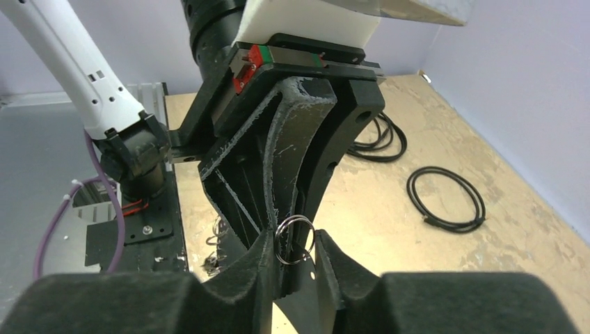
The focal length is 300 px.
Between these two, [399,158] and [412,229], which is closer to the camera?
[412,229]

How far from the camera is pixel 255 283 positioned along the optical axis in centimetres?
7.7

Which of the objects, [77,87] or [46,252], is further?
[46,252]

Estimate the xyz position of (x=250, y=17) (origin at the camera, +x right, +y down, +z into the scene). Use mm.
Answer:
(-17, -51, 100)

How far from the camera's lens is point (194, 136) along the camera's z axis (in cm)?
15.5

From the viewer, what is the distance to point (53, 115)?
0.575 metres

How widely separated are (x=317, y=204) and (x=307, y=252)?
26mm

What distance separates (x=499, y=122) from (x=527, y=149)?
8.9 cm

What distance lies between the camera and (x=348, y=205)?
548 millimetres

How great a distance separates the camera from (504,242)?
54.6 cm

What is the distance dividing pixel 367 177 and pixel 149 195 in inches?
15.41

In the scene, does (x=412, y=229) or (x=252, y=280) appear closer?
(x=252, y=280)

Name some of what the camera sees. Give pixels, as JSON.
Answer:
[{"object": "keyring", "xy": [293, 239]}]

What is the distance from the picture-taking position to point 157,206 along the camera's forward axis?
481 mm

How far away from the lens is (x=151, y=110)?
2.048 ft

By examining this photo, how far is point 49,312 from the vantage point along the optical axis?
32 millimetres

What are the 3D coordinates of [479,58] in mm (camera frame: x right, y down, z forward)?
(446, -282, 746)

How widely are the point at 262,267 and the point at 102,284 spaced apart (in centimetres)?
6.1
